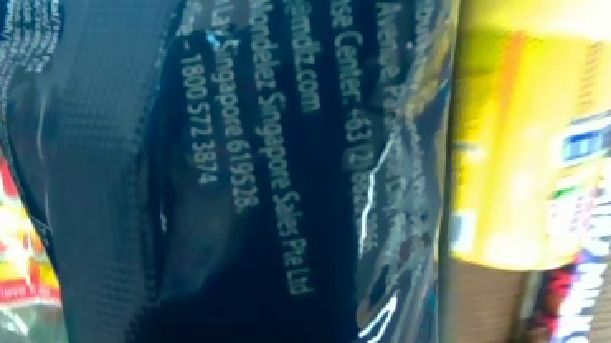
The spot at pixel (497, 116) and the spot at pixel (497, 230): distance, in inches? 1.4
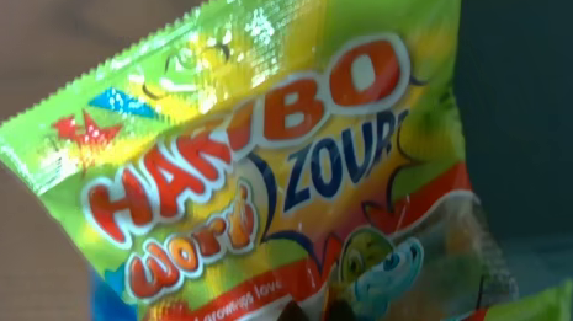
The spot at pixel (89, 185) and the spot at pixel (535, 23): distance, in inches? 8.8
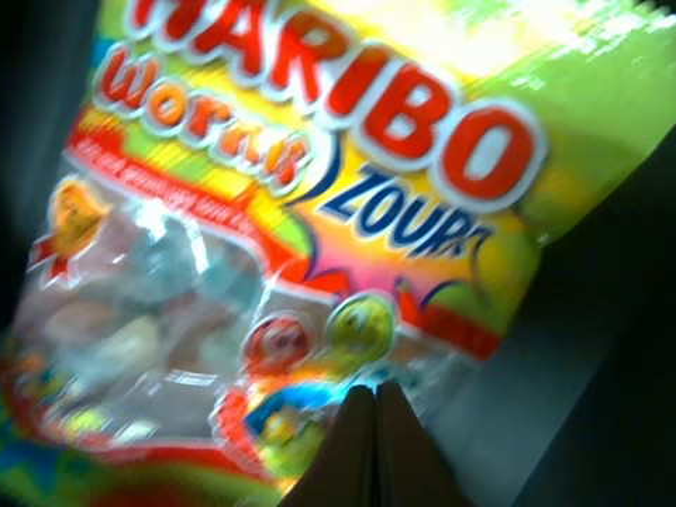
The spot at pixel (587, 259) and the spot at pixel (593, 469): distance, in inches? 2.2
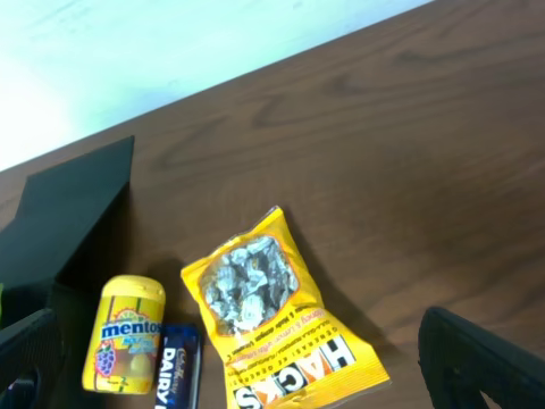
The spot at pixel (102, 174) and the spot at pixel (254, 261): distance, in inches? 11.3
